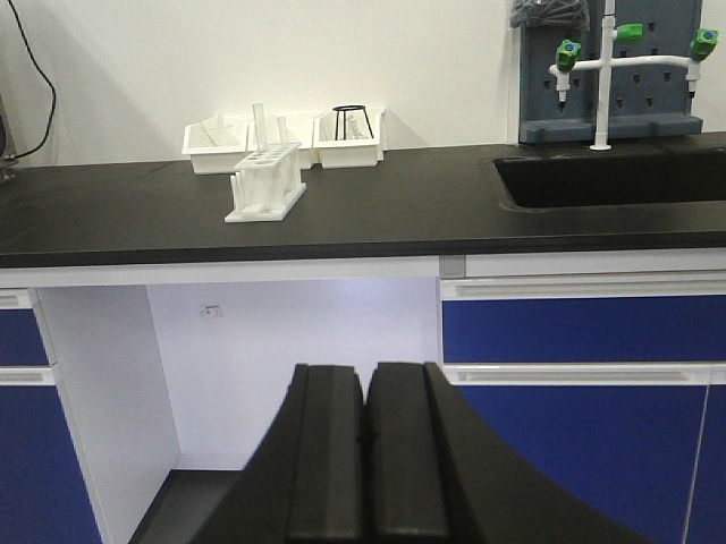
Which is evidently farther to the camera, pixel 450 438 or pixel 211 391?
pixel 211 391

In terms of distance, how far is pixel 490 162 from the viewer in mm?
1263

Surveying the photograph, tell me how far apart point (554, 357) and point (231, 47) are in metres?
1.131

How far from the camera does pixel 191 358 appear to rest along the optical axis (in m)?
1.382

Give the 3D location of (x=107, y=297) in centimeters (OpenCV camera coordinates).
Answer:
(-52.5, 8.7, 116.4)

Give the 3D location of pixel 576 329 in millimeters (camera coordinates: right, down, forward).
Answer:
(324, 112, 854)

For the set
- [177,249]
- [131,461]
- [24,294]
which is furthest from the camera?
[131,461]

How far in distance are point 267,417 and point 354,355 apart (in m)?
0.299

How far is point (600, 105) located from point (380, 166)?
1.694 feet

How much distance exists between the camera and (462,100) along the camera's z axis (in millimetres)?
1471

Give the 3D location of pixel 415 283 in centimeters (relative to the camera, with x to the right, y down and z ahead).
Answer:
(12.0, 6.5, 126.2)

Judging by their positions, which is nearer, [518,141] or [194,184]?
[194,184]

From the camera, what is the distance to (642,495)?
3.084 ft

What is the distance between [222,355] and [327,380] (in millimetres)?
1323

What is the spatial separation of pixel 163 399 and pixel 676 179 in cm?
130.7

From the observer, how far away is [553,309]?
33.34 inches

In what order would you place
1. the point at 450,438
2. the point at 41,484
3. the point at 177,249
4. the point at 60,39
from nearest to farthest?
the point at 450,438
the point at 177,249
the point at 41,484
the point at 60,39

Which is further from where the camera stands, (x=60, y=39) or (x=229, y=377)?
(x=60, y=39)

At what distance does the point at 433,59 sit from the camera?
4.737ft

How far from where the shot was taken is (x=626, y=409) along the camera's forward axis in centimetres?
88.9

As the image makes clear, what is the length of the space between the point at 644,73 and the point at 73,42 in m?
1.475

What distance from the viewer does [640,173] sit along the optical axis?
4.134 feet

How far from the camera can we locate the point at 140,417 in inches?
50.78
